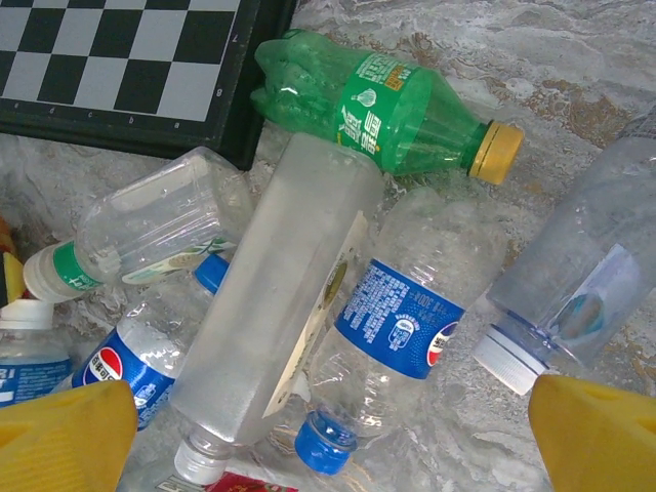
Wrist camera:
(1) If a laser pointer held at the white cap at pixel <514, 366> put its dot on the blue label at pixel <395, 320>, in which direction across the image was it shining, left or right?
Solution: left
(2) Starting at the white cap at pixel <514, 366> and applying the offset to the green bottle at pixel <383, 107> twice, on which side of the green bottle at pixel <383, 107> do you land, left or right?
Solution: left
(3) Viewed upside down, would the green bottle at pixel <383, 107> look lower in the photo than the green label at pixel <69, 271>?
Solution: yes
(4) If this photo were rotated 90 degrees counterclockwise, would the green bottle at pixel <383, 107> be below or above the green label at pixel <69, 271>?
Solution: above
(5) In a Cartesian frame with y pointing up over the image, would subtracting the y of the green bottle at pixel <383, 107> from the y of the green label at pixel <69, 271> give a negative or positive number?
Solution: negative
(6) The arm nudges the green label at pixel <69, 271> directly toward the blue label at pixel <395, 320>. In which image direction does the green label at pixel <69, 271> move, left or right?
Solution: right
